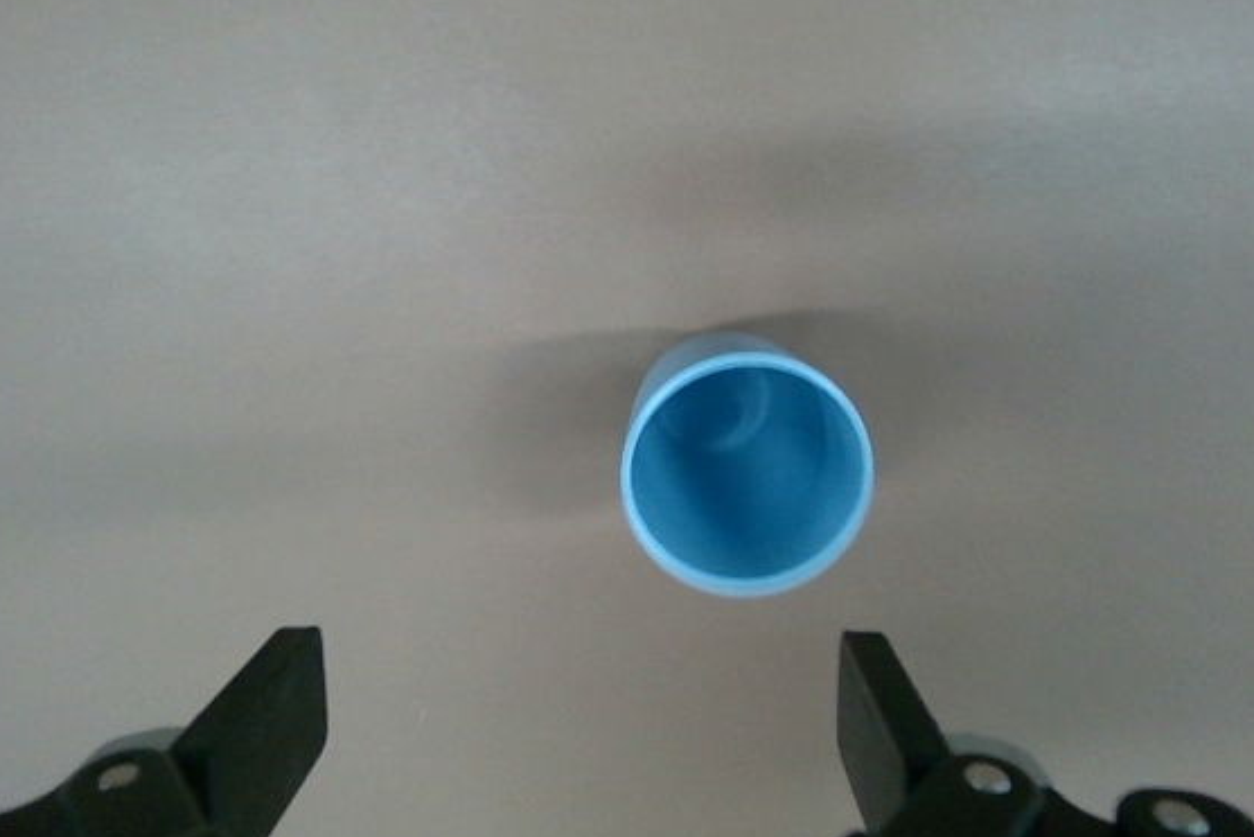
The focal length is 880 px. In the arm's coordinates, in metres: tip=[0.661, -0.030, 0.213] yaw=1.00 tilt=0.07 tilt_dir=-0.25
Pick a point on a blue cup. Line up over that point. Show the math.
Blue cup: pixel (747, 468)
Where the gripper would land: (600, 427)
Error right in the image ≈ 0.059 m
Error up in the image ≈ -0.014 m
Image right, in the arm's axes = (cos(yaw), sin(yaw)) = (cos(1.00), sin(1.00)) = (0.540, 0.841)
Image up, in the arm's axes = (-sin(yaw), cos(yaw)) = (-0.841, 0.540)
Move = error right × image right + error up × image up = 0.059 × (0.540, 0.841) + (-0.014) × (-0.841, 0.540) = (0.044, 0.042) m
New position = tip + move = (0.661, -0.030) + (0.044, 0.042) = (0.705, 0.012) m
Length of the move = √(0.044² + 0.042²) = 0.061 m
Already lined up (within 0.02 m)? 0.061 ≥ 0.02, so no
